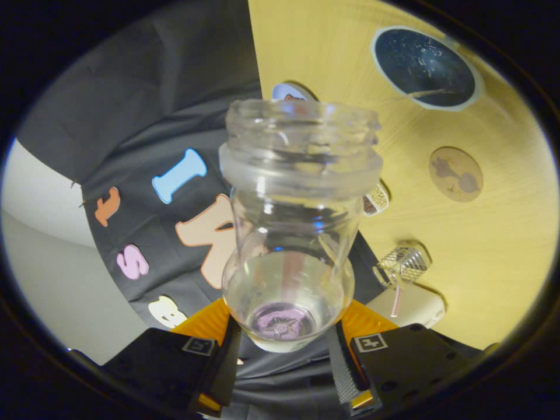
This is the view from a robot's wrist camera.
> I'm trying to tell which is farther from the camera, pixel [419, 150] or pixel [185, 275].
1: pixel [185, 275]
2: pixel [419, 150]
1
> How far does pixel [224, 94] sit from pixel [191, 252]?
1: 329 millimeters
2: 529 millimeters
3: 851 millimeters
3
> Give the depth of pixel [352, 104] relative to the camera.
1: 59 millimeters
2: 149 millimeters
3: 238 millimeters
4: 94 millimeters
3
> Depth estimate for pixel [224, 94], please.
1: 370 millimeters
2: 739 millimeters
2
> Tell me the distance from the viewpoint to pixel [251, 86].
1: 4247 millimeters
2: 1311 millimeters
3: 2360 millimeters
4: 728 millimeters
4
> What's the front-to-back distance from pixel [423, 129] to pixel [191, 252], relative to the camera?
1: 557 millimeters
2: 143 millimeters
3: 282 millimeters
1
> how far is it pixel [423, 129] to pixel [419, 150]
1: 64 millimeters
2: 23 millimeters
3: 14 millimeters
4: 38 millimeters
4
> I'd like to know the distance between pixel [185, 275] and pixel [352, 104].
1: 872 millimeters
2: 482 millimeters
1
